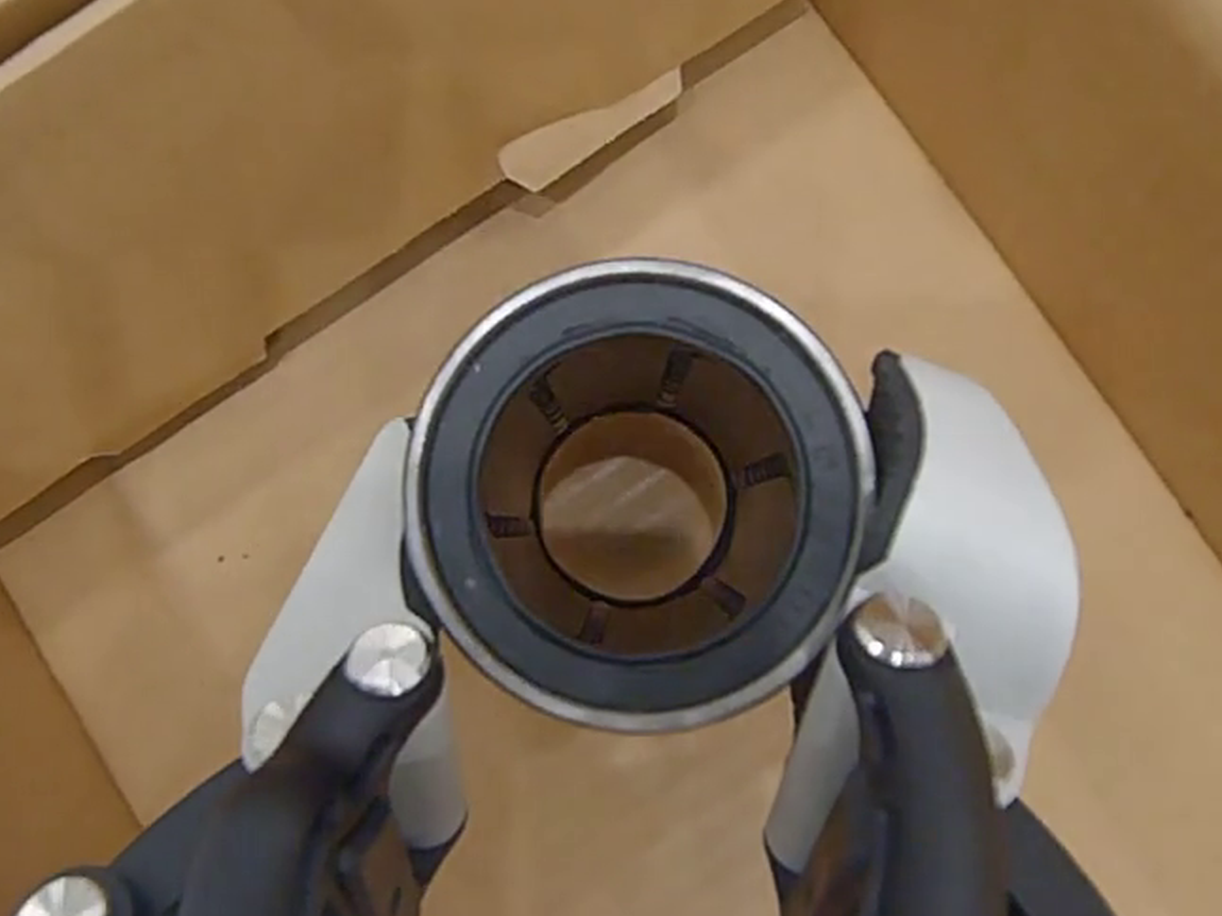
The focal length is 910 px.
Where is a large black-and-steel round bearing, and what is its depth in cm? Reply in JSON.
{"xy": [688, 371], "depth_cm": 10.7}
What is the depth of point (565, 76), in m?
0.16
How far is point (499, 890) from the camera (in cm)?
16.7
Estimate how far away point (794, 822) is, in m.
0.09
